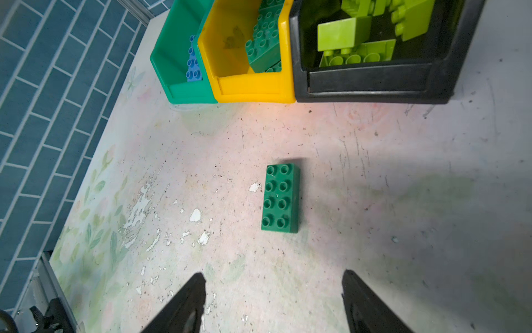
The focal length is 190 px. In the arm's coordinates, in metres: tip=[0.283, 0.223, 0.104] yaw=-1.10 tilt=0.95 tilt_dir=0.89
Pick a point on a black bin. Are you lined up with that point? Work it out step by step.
Black bin: pixel (418, 78)
Spot straight below the gripper: (320, 268)
Offset right in the image ≈ 0.097 m
Offset up in the image ≈ 0.123 m
Image right, in the arm's axes = (cos(yaw), sin(yaw)) = (cos(-1.10), sin(-1.10)) = (0.454, -0.891)
Image up, in the arm's axes = (-sin(yaw), cos(yaw)) = (0.891, 0.454)
Move = offset right × image right + offset up × image up = 0.097 × (0.454, -0.891) + 0.123 × (0.891, 0.454) = (0.154, -0.031) m
New position = tip + move = (0.283, 0.223) + (0.154, -0.031) = (0.437, 0.192) m
Length of the move = √(0.154² + (-0.031)²) = 0.157 m
Lined up (within 0.02 m)? 0.157 ≥ 0.02, so no
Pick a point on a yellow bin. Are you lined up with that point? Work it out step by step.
Yellow bin: pixel (237, 85)
Spot straight below the gripper: (320, 268)
Offset right in the image ≈ -0.067 m
Offset up in the image ≈ 0.190 m
Image right, in the arm's axes = (cos(yaw), sin(yaw)) = (cos(-1.10), sin(-1.10)) = (0.454, -0.891)
Image up, in the arm's axes = (-sin(yaw), cos(yaw)) = (0.891, 0.454)
Move = offset right × image right + offset up × image up = -0.067 × (0.454, -0.891) + 0.190 × (0.891, 0.454) = (0.139, 0.146) m
New position = tip + move = (0.283, 0.223) + (0.139, 0.146) = (0.422, 0.369) m
Length of the move = √(0.139² + 0.146²) = 0.202 m
Lined up (within 0.02 m)? 0.202 ≥ 0.02, so no
